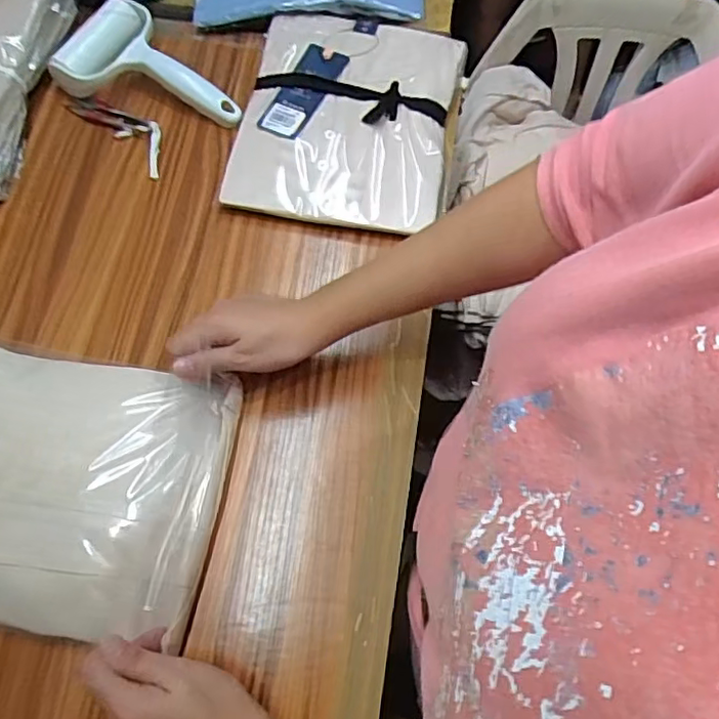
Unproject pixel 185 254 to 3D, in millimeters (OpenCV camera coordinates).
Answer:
(-166, -100, 571)

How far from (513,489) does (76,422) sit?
1.229 ft

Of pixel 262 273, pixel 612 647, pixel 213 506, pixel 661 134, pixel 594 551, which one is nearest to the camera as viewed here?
pixel 612 647

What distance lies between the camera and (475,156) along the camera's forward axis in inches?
32.12

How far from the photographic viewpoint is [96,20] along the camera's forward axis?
0.616 m

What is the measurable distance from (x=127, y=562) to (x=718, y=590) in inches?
15.32

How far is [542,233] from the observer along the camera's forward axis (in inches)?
15.35

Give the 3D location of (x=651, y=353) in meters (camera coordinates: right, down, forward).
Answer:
(0.095, -0.002, 0.194)

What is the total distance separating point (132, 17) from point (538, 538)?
66.5 cm

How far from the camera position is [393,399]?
0.520 meters

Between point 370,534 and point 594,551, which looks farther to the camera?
point 370,534

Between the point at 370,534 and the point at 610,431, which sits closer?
the point at 610,431

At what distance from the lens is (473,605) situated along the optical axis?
21.0 centimetres

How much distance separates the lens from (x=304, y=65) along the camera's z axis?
2.019ft

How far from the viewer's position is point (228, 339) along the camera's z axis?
1.453ft

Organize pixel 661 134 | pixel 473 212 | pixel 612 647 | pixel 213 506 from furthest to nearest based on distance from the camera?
1. pixel 213 506
2. pixel 473 212
3. pixel 661 134
4. pixel 612 647

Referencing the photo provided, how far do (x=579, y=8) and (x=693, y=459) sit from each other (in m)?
0.911

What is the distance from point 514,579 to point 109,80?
2.084 ft

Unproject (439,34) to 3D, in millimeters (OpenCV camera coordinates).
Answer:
(88, -356, 654)

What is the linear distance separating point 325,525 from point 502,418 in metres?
0.275

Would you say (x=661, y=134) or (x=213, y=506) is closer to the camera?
(x=661, y=134)

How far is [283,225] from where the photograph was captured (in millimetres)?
582

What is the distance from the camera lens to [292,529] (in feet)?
1.557
